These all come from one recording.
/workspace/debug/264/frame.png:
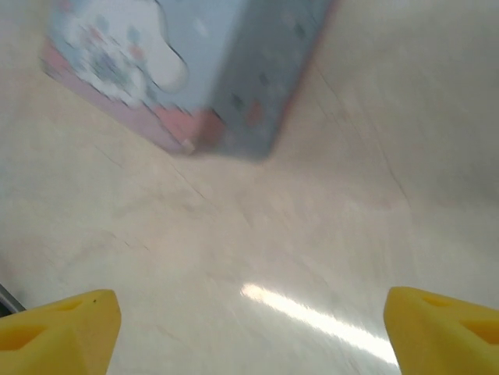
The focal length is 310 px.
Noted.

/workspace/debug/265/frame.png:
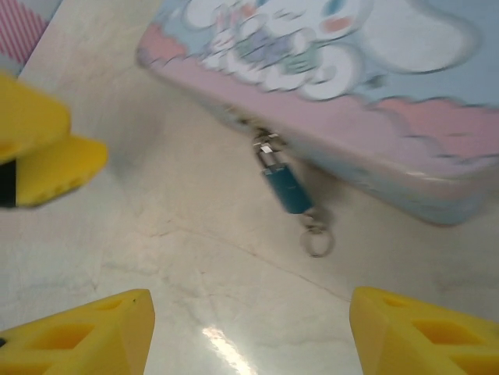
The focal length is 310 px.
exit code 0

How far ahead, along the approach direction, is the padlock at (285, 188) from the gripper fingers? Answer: Approx. 2.6 inches
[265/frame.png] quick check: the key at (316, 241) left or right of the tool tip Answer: Right
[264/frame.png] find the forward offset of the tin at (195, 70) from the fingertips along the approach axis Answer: Approx. 3.1 inches
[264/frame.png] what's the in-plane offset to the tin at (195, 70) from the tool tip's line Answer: 1.0 inches left, 2.3 inches up
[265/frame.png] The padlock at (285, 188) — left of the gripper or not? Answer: No
